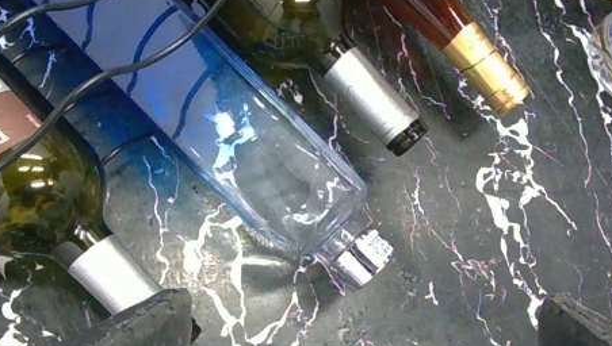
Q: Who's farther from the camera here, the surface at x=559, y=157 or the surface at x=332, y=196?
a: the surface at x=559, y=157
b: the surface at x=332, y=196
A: a
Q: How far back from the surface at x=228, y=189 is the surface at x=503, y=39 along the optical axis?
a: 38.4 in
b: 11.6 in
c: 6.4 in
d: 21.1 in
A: c
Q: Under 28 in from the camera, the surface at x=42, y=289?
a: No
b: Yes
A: b
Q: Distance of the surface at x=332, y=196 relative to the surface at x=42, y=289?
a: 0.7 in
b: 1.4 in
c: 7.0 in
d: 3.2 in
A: c
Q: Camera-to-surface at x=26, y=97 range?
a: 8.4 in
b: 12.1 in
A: b
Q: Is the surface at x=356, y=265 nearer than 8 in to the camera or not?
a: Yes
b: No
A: b
